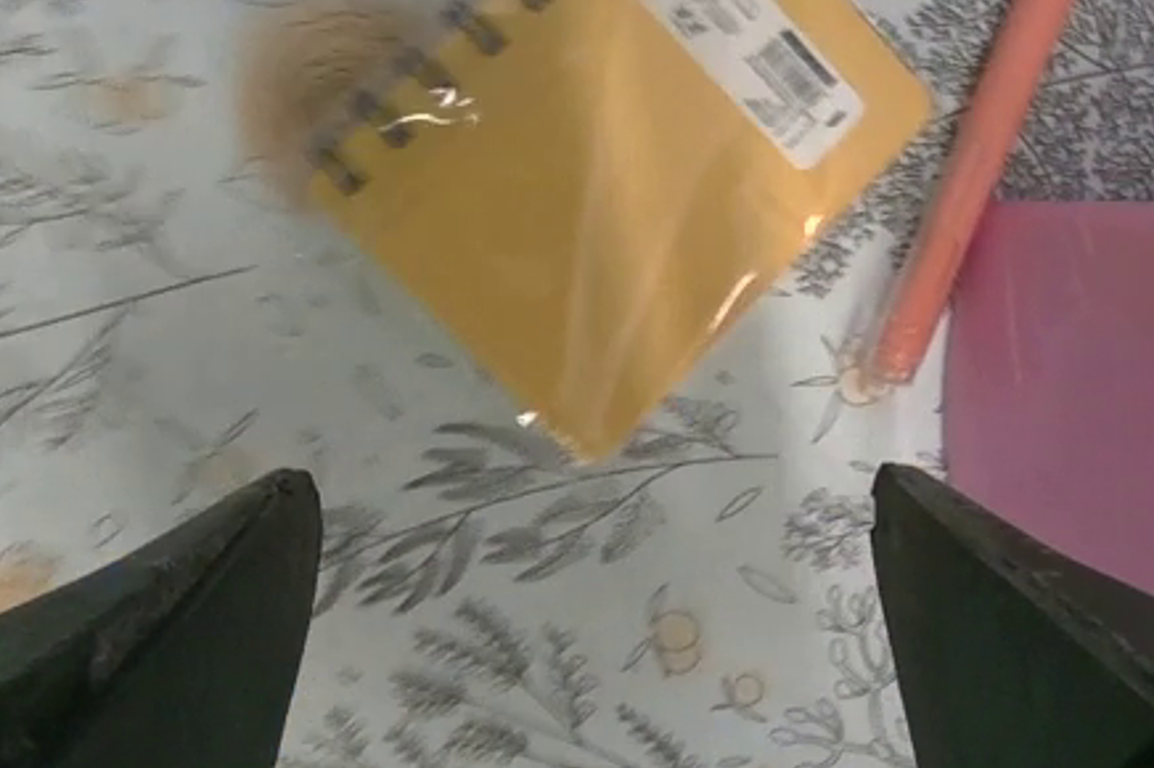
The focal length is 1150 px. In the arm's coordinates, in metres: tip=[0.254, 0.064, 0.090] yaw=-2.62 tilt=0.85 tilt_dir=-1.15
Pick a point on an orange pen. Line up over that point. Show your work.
Orange pen: pixel (996, 107)
Going straight down, the gripper lands at: (551, 431)
Gap right in the image ≈ 0.095 m
Gap up in the image ≈ 0.067 m
Image right, in the arm's axes = (cos(yaw), sin(yaw)) = (cos(-2.62), sin(-2.62)) = (-0.867, -0.498)
Image up, in the arm's axes = (-sin(yaw), cos(yaw)) = (0.498, -0.867)
Move = gap right * image right + gap up * image up = 0.095 * (-0.867, -0.498) + 0.067 * (0.498, -0.867) = (-0.049, -0.105) m
Target = tip + move = (0.254, 0.064) + (-0.049, -0.105) = (0.205, -0.041) m
Distance to move = sqrt((-0.049)^2 + (-0.105)^2) = 0.116 m
Lined up already (within 0.02 m)? 0.116 >= 0.02, so no
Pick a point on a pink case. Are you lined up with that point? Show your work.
Pink case: pixel (1089, 279)
Going straight down, the gripper lands at: (551, 431)
Gap right in the image ≈ 0.094 m
Gap up in the image ≈ 0.029 m
Image right, in the arm's axes = (cos(yaw), sin(yaw)) = (cos(-2.62), sin(-2.62)) = (-0.867, -0.498)
Image up, in the arm's axes = (-sin(yaw), cos(yaw)) = (0.498, -0.867)
Move = gap right * image right + gap up * image up = 0.094 * (-0.867, -0.498) + 0.029 * (0.498, -0.867) = (-0.067, -0.072) m
Target = tip + move = (0.254, 0.064) + (-0.067, -0.072) = (0.187, -0.008) m
Distance to move = sqrt((-0.067)^2 + (-0.072)^2) = 0.098 m
Lined up (within 0.02 m)? 0.098 >= 0.02, so no
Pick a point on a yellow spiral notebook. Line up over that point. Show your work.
Yellow spiral notebook: pixel (655, 107)
Going straight down, the gripper lands at: (551, 431)
Gap right in the image ≈ 0.021 m
Gap up in the image ≈ 0.064 m
Image right, in the arm's axes = (cos(yaw), sin(yaw)) = (cos(-2.62), sin(-2.62)) = (-0.867, -0.498)
Image up, in the arm's axes = (-sin(yaw), cos(yaw)) = (0.498, -0.867)
Move = gap right * image right + gap up * image up = 0.021 * (-0.867, -0.498) + 0.064 * (0.498, -0.867) = (0.014, -0.066) m
Target = tip + move = (0.254, 0.064) + (0.014, -0.066) = (0.268, -0.002) m
Distance to move = sqrt(0.014^2 + (-0.066)^2) = 0.067 m
Lined up already (within 0.02 m)? 0.067 >= 0.02, so no
